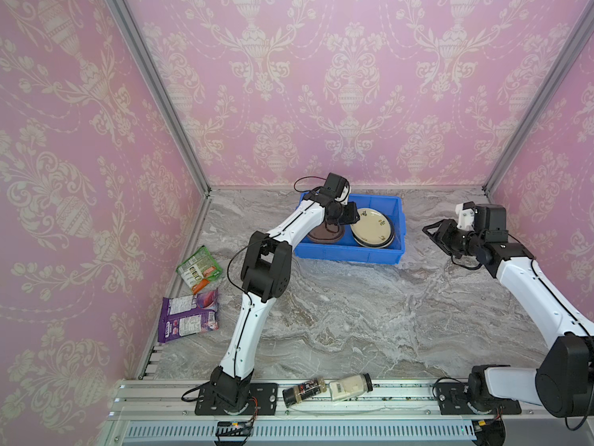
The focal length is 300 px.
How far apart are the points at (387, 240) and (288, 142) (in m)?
0.511
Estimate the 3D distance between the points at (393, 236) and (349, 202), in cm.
22.4
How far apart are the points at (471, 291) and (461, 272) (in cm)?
7.2
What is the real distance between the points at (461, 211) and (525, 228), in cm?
46.8
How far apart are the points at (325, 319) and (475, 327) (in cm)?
43.9
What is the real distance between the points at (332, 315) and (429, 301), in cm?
30.3
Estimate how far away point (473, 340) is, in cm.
84.7
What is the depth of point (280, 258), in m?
0.609
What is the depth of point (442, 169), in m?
1.207
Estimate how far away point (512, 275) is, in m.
0.556
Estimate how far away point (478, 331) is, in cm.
86.4
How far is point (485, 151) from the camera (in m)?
1.139
